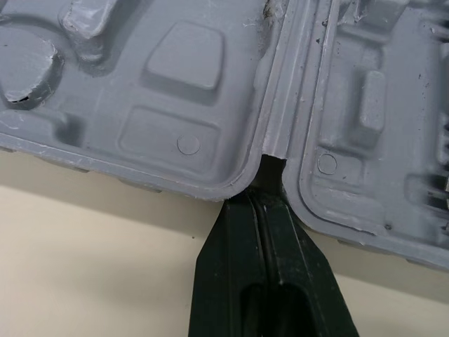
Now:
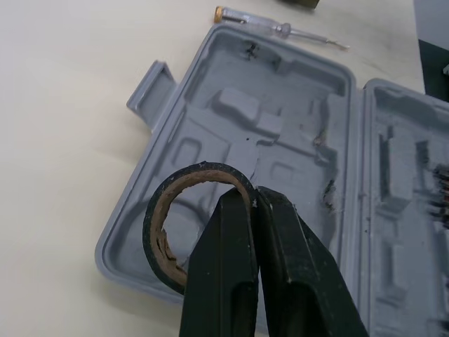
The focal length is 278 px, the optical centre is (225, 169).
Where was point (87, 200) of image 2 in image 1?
out of view
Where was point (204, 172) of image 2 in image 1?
moved
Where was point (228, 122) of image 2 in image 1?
out of view
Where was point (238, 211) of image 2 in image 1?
on the gripper
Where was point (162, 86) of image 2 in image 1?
out of view
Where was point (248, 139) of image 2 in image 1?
out of view
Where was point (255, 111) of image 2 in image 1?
out of view
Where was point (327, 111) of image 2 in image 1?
out of view
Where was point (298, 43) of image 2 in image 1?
out of view
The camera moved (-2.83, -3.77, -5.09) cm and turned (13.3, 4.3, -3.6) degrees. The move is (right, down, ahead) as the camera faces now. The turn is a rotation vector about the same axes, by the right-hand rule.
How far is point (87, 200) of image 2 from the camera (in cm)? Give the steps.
In image 1: out of view, so can't triangulate
Depth ≈ 15.3 cm
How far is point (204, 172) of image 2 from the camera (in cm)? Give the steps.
In image 1: it moved, so can't triangulate
Depth ≈ 9.0 cm
